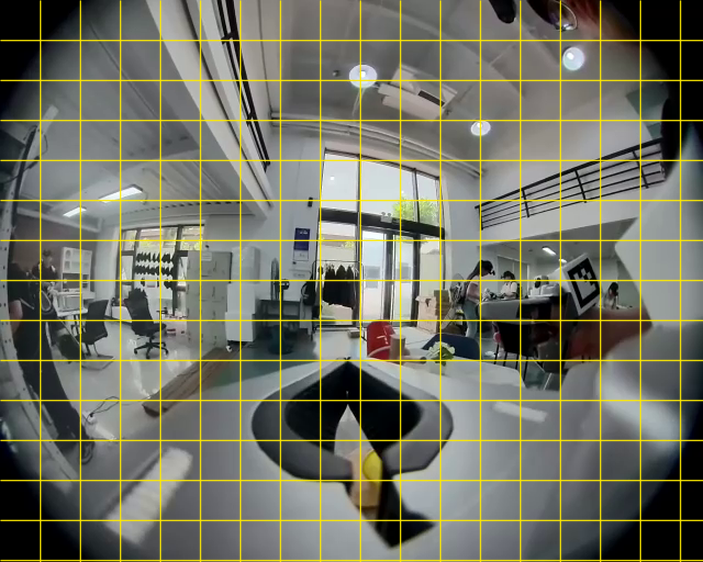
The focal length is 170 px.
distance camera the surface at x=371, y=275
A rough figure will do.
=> 3.9 m
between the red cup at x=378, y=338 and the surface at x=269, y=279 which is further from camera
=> The surface at x=269, y=279
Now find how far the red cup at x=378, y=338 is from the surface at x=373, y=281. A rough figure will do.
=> 3.7 m
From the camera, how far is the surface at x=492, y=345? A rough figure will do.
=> 2.6 m
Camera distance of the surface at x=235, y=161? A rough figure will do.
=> 1.5 m
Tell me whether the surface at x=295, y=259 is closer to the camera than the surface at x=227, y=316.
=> No
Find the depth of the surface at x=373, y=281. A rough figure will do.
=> 3.9 m
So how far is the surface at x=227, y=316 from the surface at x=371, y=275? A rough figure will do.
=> 3.1 m
